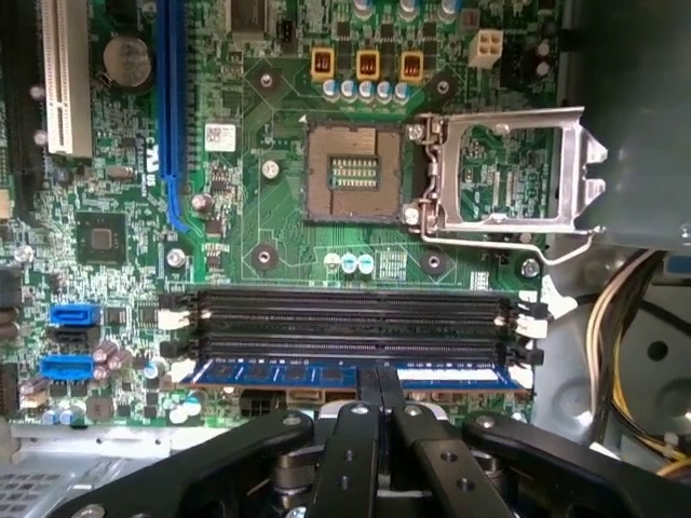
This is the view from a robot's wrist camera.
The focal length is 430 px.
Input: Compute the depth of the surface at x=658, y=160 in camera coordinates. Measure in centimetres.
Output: It's about 13.5 cm away.
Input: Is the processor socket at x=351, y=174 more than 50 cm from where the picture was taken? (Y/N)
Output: N.
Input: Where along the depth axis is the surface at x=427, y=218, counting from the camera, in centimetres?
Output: Estimated at 18.3 cm.
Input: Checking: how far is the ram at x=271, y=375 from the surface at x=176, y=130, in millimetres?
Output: Roughly 108 mm.
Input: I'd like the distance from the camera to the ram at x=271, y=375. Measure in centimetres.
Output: Roughly 17.6 cm.
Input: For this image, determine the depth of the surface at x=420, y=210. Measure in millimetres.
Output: I'd say 185 mm.
